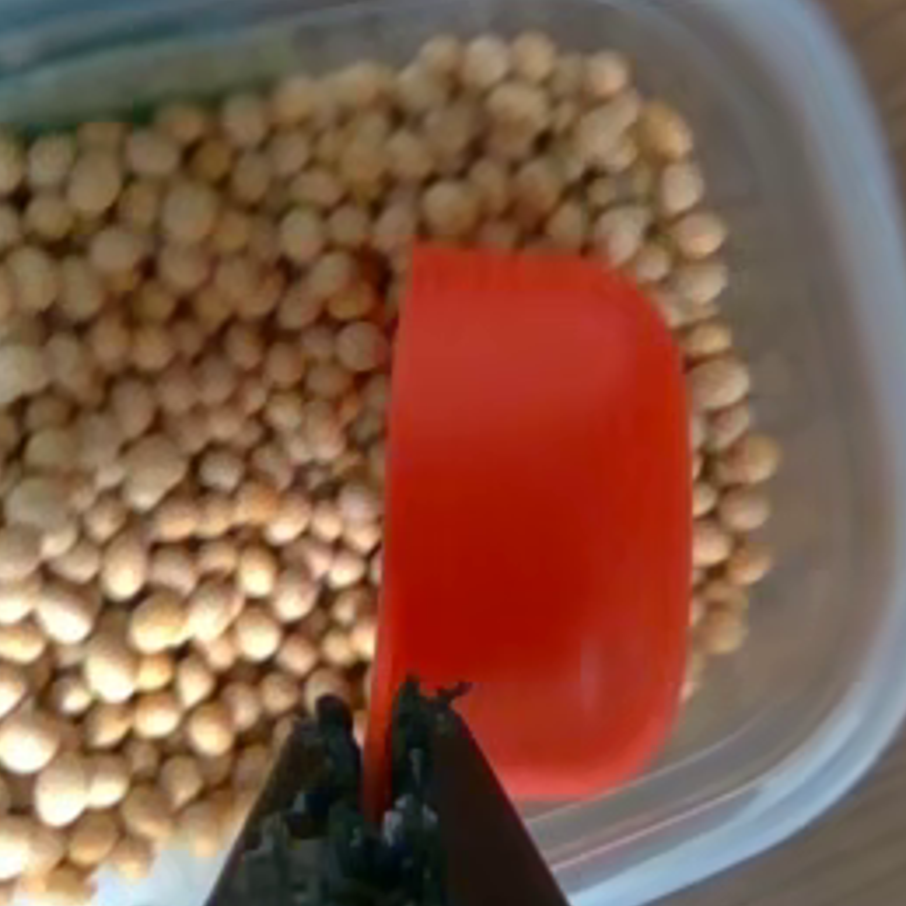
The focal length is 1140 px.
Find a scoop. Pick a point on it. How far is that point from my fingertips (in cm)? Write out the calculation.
Where the fingertips would meet: pixel (343, 827), depth ~ 9.5 cm
Scoop: pixel (540, 428), depth ~ 11.2 cm
Forward = object depth - fingertip depth = 11.2 - 9.5 = 1.7 cm
Right of the fingertips ~ 1.9 cm
Down from the fingertips ~ -3.3 cm
Straight-line distance = sqrt(forward**2 + right**2 + down**2) = sqrt(1.7**2 + 1.9**2 + (-3.3)**2) = 4.2 cm
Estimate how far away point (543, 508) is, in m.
0.111
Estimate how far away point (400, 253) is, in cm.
14.6
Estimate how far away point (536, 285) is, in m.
0.119
